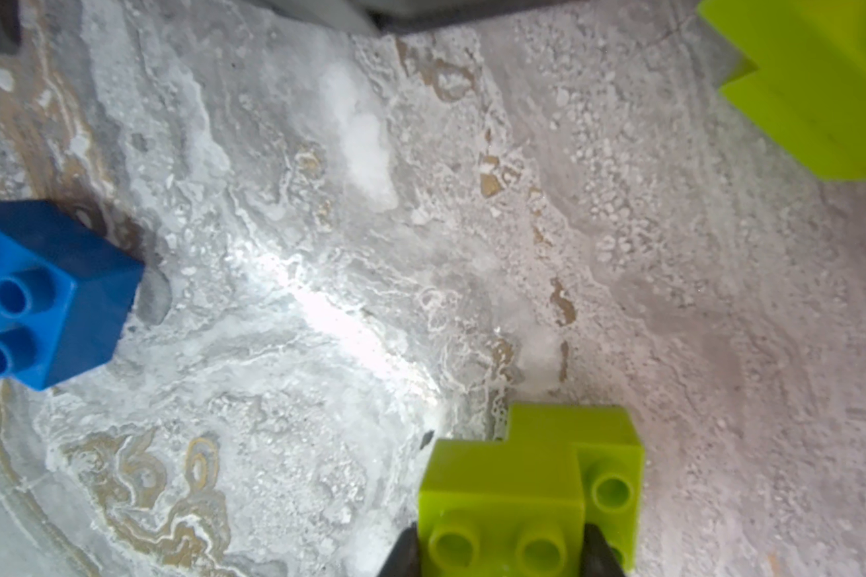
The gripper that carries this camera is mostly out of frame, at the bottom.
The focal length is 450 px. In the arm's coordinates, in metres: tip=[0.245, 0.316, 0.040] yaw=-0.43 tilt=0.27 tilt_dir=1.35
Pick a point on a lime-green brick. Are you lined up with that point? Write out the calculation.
Lime-green brick: pixel (508, 498)
Where the gripper would land: (496, 553)
Offset right in the picture: about 0.003 m
Offset up in the picture: about 0.018 m
Picture right, in the arm's axes = (cos(yaw), sin(yaw)) = (cos(-0.43), sin(-0.43)) = (0.909, -0.417)
Picture up, in the arm's axes = (-sin(yaw), cos(yaw)) = (0.417, 0.909)
Move = offset right * picture right + offset up * picture up = 0.003 * (0.909, -0.417) + 0.018 * (0.417, 0.909) = (0.010, 0.015) m
New position = tip + move = (0.245, 0.316) + (0.010, 0.015) = (0.255, 0.331) m
Distance to move = sqrt(0.010^2 + 0.015^2) = 0.018 m
Lined up (within 0.02 m)? 0.018 < 0.02, so yes
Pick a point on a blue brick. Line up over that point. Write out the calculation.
Blue brick: pixel (32, 286)
Where the gripper would land: (496, 553)
Offset right in the picture: about -0.104 m
Offset up in the picture: about 0.051 m
Picture right, in the arm's axes = (cos(yaw), sin(yaw)) = (cos(-0.43), sin(-0.43)) = (0.909, -0.417)
Picture up, in the arm's axes = (-sin(yaw), cos(yaw)) = (0.417, 0.909)
Move = offset right * picture right + offset up * picture up = -0.104 * (0.909, -0.417) + 0.051 * (0.417, 0.909) = (-0.073, 0.090) m
New position = tip + move = (0.245, 0.316) + (-0.073, 0.090) = (0.172, 0.406) m
Distance to move = sqrt((-0.073)^2 + 0.090^2) = 0.116 m
Lined up already (within 0.02 m)? 0.116 >= 0.02, so no
